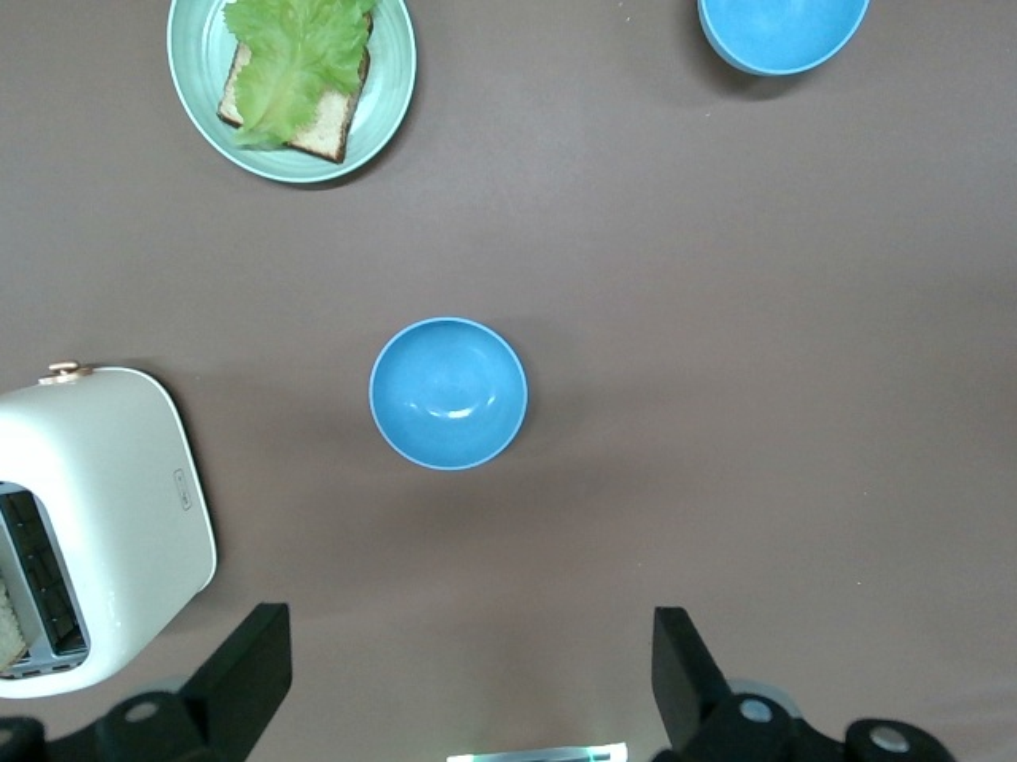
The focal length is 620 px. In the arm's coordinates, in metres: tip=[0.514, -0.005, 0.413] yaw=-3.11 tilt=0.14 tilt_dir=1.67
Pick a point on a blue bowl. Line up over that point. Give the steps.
Blue bowl: pixel (448, 392)
Where the gripper would land: (497, 355)
Gap right in the image ≈ -0.046 m
Gap up in the image ≈ -0.037 m
Image right, in the arm's axes = (cos(yaw), sin(yaw)) = (cos(-3.11), sin(-3.11)) = (-1.000, -0.032)
Image up, in the arm's axes = (-sin(yaw), cos(yaw)) = (0.032, -1.000)
Move = gap right × image right + gap up × image up = -0.046 × (-1.000, -0.032) + (-0.037) × (0.032, -1.000) = (0.045, 0.038) m
New position = tip + move = (0.514, -0.005) + (0.045, 0.038) = (0.559, 0.033) m
Length of the move = √(0.045² + 0.038²) = 0.059 m
Lined up already (within 0.02 m)? 0.059 ≥ 0.02, so no
